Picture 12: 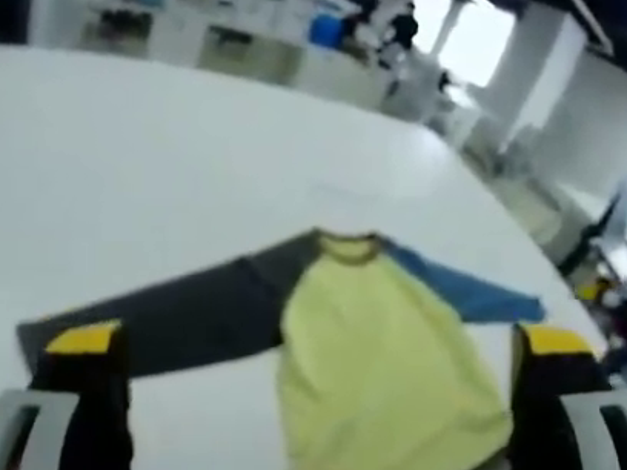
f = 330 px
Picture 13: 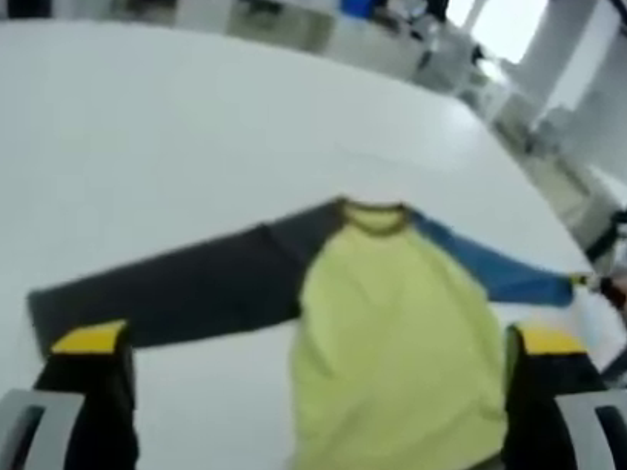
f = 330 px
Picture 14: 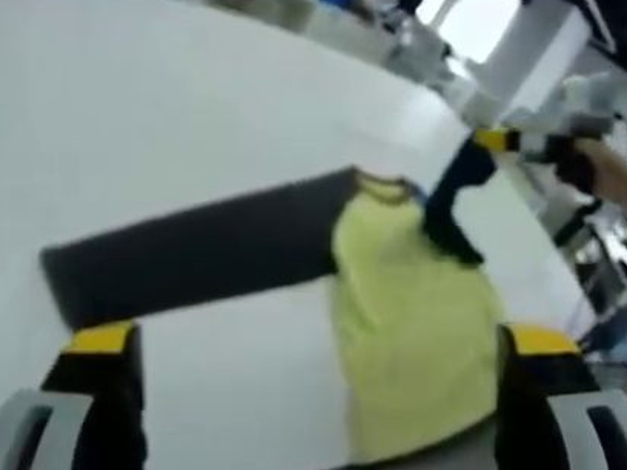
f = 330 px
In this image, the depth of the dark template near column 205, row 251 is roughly 0.33m.
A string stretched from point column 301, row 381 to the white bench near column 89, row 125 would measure 0.40m.
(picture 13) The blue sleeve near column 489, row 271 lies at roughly 0.53m from the camera.
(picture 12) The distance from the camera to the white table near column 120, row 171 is 0.48m.
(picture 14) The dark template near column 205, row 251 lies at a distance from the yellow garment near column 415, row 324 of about 0.26m.
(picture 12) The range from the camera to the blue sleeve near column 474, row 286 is 0.60m.
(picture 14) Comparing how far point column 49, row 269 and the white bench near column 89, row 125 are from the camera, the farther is the white bench near column 89, row 125.
